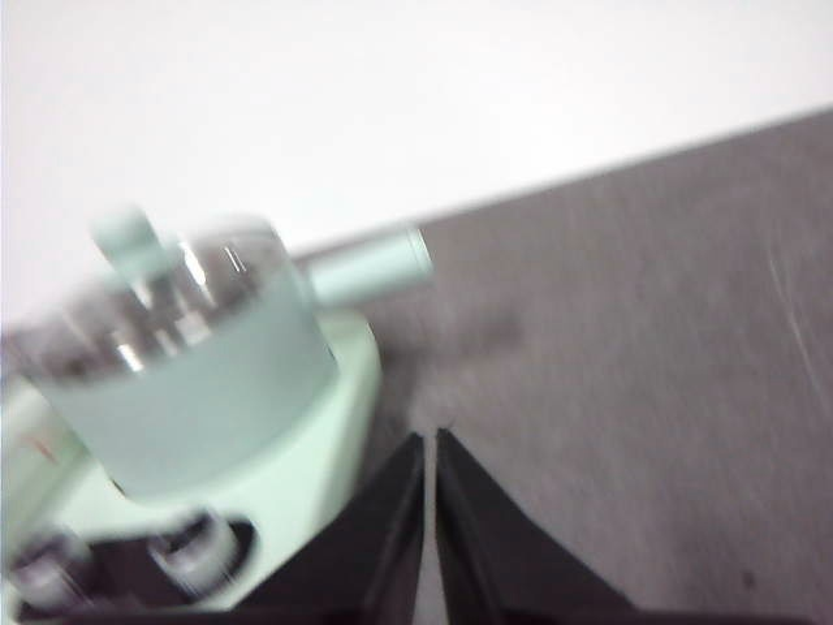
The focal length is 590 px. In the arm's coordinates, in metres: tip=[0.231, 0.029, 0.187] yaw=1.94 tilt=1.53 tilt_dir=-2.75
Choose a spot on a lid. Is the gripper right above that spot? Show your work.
Lid: at (169, 293)
Where the gripper would land: below the picture
Error right in the picture ≈ -0.157 m
Error up in the picture ≈ 0.213 m
Picture right, in the arm's axes = (cos(yaw), sin(yaw)) = (cos(1.94), sin(1.94)) = (-0.361, 0.933)
Picture up, in the arm's axes = (-sin(yaw), cos(yaw)) = (-0.933, -0.361)
Move = error right × picture right + error up × picture up = -0.157 × (-0.361, 0.933) + 0.213 × (-0.933, -0.361) = (-0.142, -0.223) m
Target = tip + move = (0.231, 0.029) + (-0.142, -0.223) = (0.089, -0.194) m
Length of the move = √((-0.142)² + (-0.223)²) = 0.264 m
Lined up (within 0.02 m)? 0.264 ≥ 0.02, so no
